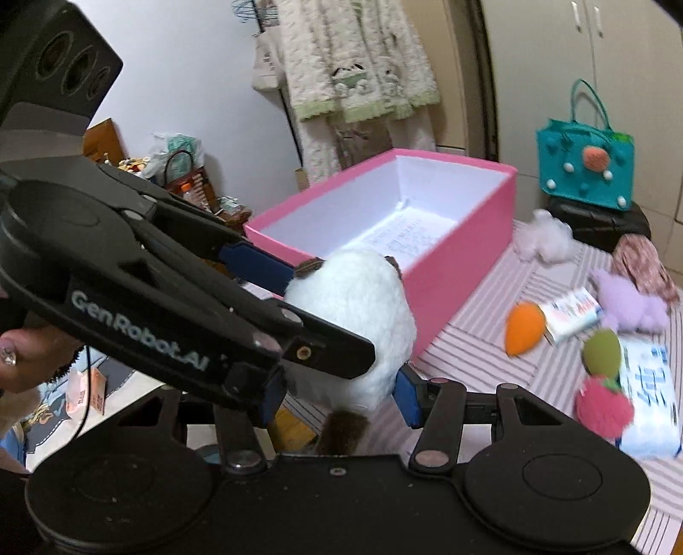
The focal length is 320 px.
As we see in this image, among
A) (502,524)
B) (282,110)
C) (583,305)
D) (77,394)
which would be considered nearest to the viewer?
(502,524)

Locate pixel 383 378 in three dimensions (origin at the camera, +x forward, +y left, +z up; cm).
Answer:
(13.6, -2.1, -3.7)

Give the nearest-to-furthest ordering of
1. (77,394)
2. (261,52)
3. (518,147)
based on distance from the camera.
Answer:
(77,394), (518,147), (261,52)

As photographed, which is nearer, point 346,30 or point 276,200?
point 346,30

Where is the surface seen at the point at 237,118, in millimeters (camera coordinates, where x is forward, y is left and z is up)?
(1228, 443, 792)

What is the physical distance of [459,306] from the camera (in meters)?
0.32

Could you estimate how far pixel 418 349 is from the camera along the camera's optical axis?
0.911 feet

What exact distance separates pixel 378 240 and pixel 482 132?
1010 millimetres

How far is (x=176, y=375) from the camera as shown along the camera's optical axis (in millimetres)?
61

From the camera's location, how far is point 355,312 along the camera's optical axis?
138mm

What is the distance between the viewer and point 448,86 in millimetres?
958

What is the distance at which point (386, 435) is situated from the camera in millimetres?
232

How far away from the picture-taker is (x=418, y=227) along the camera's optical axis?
0.46m

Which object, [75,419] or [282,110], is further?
[282,110]

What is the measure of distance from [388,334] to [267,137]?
1.48 metres

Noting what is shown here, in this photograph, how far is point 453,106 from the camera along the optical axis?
1.01 metres

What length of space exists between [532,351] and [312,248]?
29.1 cm

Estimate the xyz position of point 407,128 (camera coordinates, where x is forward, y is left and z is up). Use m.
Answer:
(1.090, -0.276, 0.644)

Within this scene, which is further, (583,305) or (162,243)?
(583,305)

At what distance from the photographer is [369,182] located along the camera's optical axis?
443 millimetres

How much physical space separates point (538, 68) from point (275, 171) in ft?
4.04

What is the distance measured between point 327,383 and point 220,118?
1414 millimetres

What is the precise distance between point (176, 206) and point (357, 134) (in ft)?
4.51
